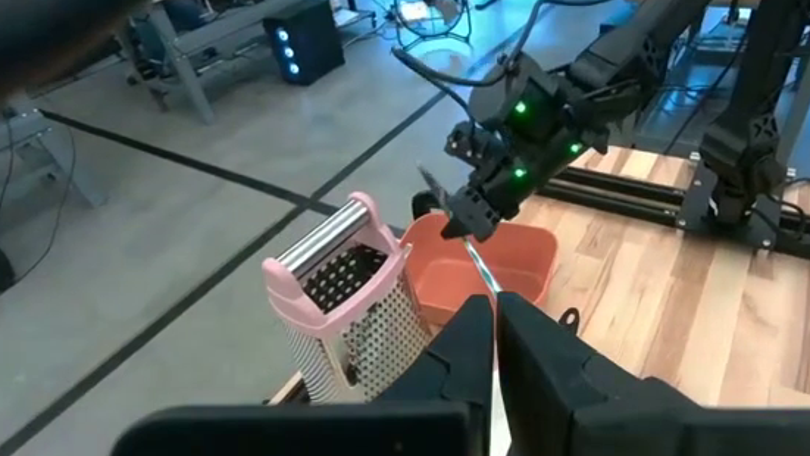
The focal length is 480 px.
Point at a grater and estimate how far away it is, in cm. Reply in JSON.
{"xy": [340, 293], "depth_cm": 43.1}
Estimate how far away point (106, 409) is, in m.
1.61
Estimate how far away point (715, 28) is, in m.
2.72
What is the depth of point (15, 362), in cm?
182.4
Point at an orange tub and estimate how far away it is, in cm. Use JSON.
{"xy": [519, 250], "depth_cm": 65.5}
